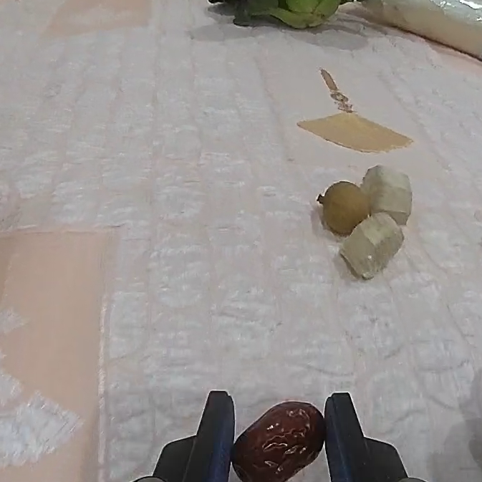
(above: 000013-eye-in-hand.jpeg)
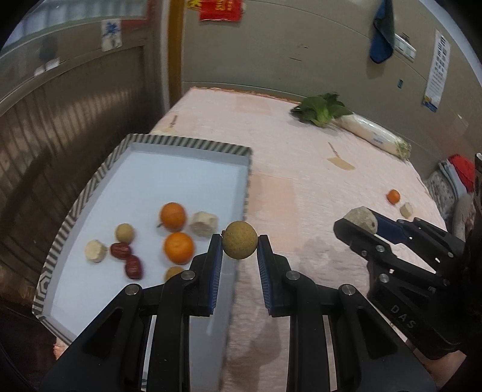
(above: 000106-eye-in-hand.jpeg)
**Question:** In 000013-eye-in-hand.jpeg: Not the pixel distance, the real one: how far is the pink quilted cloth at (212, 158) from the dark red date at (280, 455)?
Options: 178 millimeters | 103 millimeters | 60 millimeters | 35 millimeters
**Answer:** 178 millimeters

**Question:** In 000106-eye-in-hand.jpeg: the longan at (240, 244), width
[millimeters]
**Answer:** 22 millimeters

